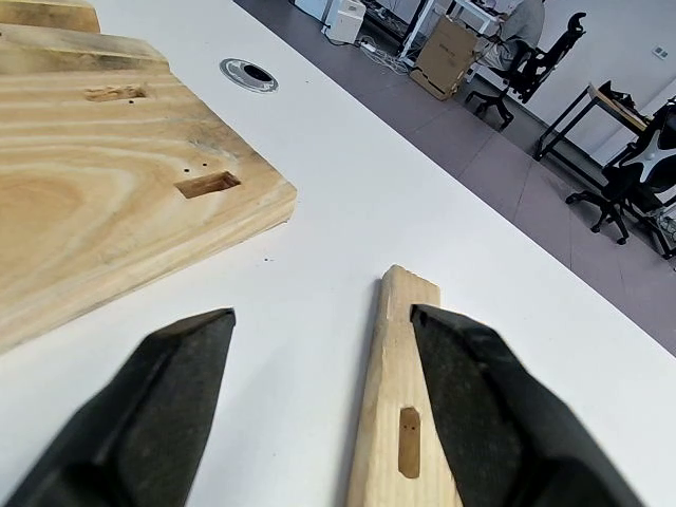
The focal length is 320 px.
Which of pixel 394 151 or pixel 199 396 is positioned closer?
pixel 199 396

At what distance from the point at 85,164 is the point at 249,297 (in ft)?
0.341

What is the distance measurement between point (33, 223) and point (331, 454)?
161 mm

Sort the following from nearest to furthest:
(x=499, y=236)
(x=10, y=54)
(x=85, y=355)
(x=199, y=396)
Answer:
(x=199, y=396) → (x=85, y=355) → (x=10, y=54) → (x=499, y=236)

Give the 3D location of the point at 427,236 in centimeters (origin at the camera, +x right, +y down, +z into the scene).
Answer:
(8.3, -3.8, 28.6)

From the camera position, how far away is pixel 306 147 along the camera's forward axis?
294 millimetres

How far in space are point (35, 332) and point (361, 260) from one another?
17.9 centimetres

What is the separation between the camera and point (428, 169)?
357 mm

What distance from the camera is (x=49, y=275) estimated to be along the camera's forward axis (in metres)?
0.123

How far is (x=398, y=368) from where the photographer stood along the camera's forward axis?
163 mm

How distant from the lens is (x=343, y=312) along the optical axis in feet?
0.655

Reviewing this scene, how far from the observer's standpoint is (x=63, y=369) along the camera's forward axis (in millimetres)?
126

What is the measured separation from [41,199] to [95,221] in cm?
2.4

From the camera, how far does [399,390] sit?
0.155m

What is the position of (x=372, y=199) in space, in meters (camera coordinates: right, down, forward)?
(0.034, -0.071, 0.286)

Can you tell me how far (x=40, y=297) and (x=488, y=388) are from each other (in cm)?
15.0

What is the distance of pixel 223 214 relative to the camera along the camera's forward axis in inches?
6.91

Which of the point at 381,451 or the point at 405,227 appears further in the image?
the point at 405,227

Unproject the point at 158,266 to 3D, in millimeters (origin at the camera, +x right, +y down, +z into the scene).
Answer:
(-84, -6, 154)

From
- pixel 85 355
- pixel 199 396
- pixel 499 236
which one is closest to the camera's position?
pixel 199 396

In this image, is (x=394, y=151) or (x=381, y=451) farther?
(x=394, y=151)

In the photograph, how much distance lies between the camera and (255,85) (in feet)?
1.048

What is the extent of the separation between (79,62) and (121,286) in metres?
0.167
